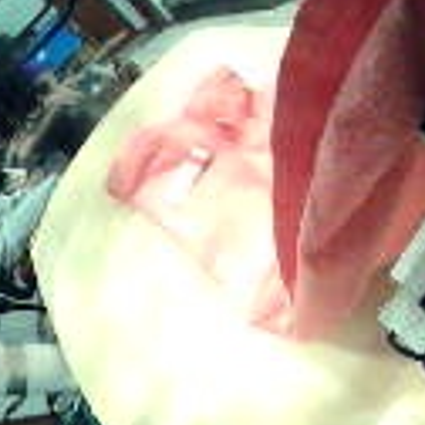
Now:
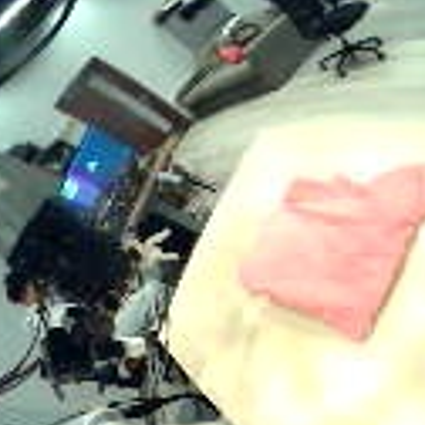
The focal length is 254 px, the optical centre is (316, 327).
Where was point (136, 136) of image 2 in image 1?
[105, 29]
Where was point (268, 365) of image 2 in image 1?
[96, 286]
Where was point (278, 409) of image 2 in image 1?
[96, 340]
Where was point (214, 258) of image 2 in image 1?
[91, 157]
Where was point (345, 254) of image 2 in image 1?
[192, 159]
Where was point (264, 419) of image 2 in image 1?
[85, 350]
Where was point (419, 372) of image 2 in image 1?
[235, 325]
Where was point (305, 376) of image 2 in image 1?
[123, 304]
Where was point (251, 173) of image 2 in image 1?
[162, 69]
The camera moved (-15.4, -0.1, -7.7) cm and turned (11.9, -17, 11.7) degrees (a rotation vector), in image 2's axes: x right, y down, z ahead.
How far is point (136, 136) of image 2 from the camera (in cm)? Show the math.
Match in image 1: (105, 29)
Lens distortion: too large to triangulate
Depth ~ 306.5 cm
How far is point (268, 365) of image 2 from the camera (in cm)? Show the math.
Match in image 1: (96, 286)
Lens distortion: too large to triangulate
Depth ~ 50.5 cm
